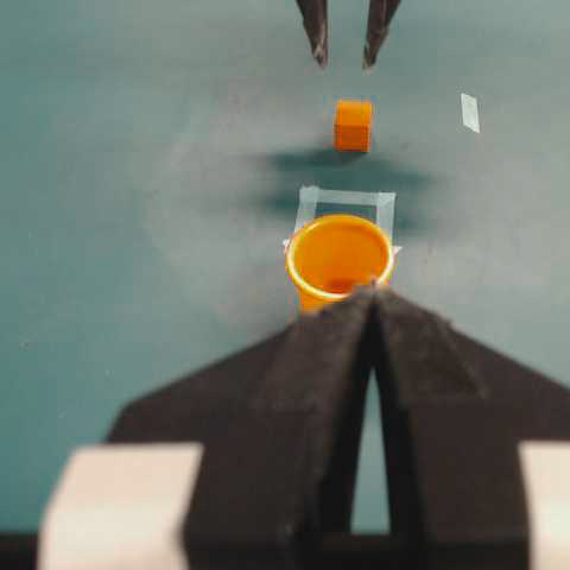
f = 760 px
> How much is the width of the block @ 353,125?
About 2.8 centimeters.
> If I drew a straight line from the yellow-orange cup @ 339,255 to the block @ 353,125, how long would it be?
That's roughly 14.7 centimeters.
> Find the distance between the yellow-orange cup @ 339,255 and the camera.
About 45.8 centimeters.
